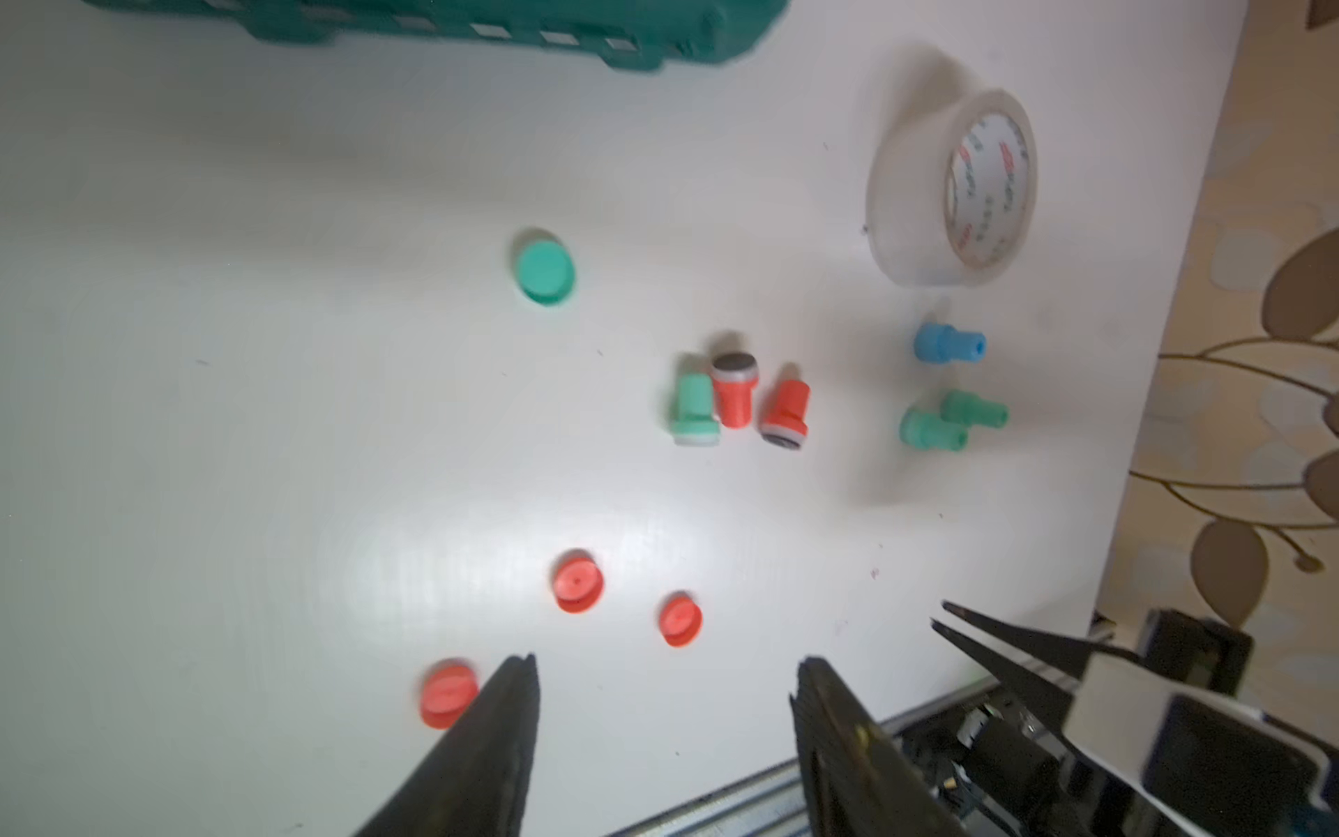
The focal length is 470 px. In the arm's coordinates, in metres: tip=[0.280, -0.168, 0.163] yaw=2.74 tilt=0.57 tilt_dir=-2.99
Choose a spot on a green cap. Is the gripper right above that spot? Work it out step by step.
Green cap: pixel (923, 431)
Spot straight below the gripper: (518, 479)
Gap right in the picture ≈ 0.273 m
Gap up in the picture ≈ 0.000 m
Picture right, in the arm's axes = (cos(yaw), sin(yaw)) = (cos(2.74), sin(2.74)) = (-0.920, 0.391)
Picture up, in the arm's axes = (-sin(yaw), cos(yaw)) = (-0.391, -0.920)
Move = gap right · picture right + gap up · picture up = 0.273 · (-0.920, 0.391) + 0.000 · (-0.391, -0.920) = (-0.251, 0.107) m
Goal = tip + move = (0.280, -0.168) + (-0.251, 0.107) = (0.029, -0.061) m
Distance to move = √((-0.251)² + 0.107²) = 0.273 m
Lined up (within 0.02 m)? 0.273 ≥ 0.02, so no
